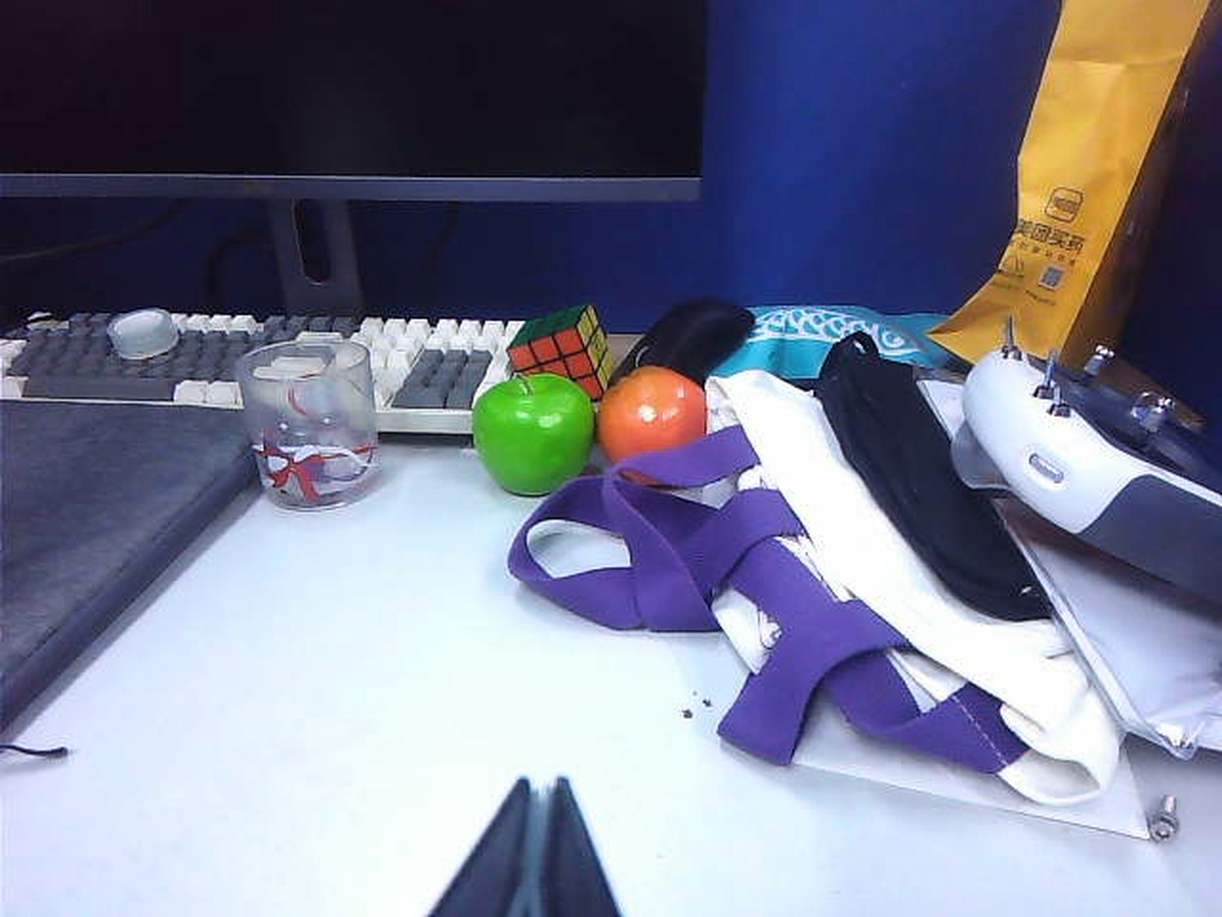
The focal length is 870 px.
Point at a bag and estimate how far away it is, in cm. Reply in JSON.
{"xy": [1110, 104], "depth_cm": 54.3}
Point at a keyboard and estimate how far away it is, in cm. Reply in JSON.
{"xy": [440, 363], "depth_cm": 65.4}
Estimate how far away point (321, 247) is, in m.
0.71
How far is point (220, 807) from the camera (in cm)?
33.7
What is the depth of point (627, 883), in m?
0.31
